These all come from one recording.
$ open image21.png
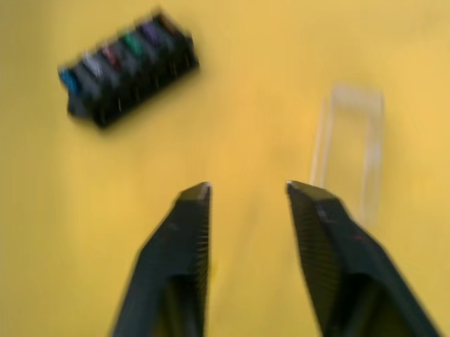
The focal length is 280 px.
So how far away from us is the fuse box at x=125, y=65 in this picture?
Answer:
About 18.5 cm
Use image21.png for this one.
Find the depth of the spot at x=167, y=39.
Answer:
About 19.3 cm
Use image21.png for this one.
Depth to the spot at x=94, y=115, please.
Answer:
About 18.5 cm
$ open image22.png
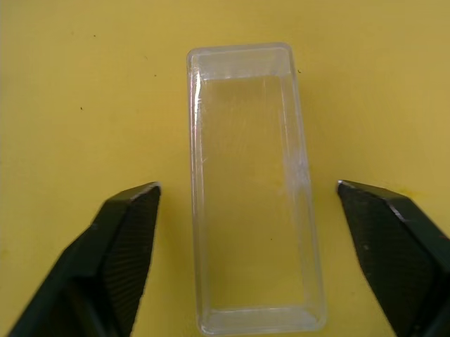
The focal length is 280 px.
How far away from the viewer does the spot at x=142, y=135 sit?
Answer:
About 10.5 cm
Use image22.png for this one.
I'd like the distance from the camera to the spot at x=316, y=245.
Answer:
About 9.2 cm
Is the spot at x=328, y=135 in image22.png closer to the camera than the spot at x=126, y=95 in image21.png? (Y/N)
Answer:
Y
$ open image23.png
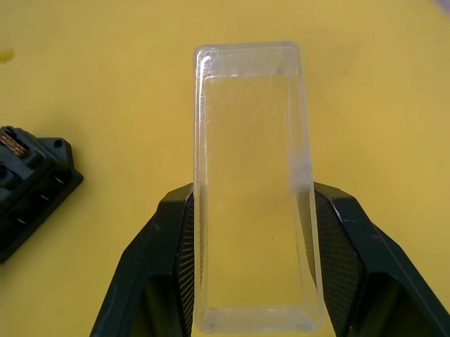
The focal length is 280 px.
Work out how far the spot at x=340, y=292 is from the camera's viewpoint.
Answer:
About 6.7 cm
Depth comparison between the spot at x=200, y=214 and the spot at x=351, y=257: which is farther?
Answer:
The spot at x=200, y=214
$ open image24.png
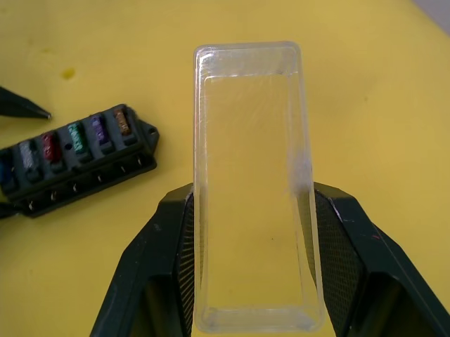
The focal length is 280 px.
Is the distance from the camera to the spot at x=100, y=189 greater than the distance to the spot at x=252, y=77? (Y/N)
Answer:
Y
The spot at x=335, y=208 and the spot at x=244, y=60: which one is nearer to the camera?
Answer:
The spot at x=335, y=208
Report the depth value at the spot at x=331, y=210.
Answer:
About 7.2 cm
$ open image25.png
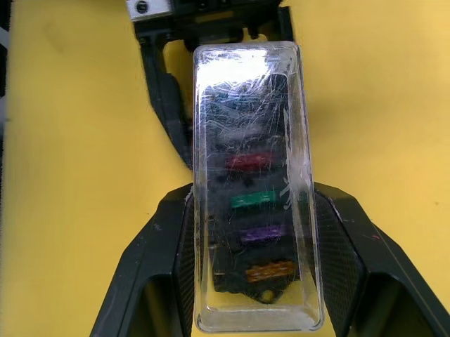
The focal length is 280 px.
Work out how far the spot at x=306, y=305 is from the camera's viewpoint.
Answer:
About 8.8 cm
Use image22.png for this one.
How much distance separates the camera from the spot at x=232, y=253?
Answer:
About 9.3 cm
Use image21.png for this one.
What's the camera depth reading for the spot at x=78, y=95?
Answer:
About 17.8 cm
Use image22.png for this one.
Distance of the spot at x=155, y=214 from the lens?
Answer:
About 9.3 cm
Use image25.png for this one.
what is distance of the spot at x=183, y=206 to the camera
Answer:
About 7.8 cm
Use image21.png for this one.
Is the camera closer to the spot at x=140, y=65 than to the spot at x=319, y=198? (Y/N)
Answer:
N
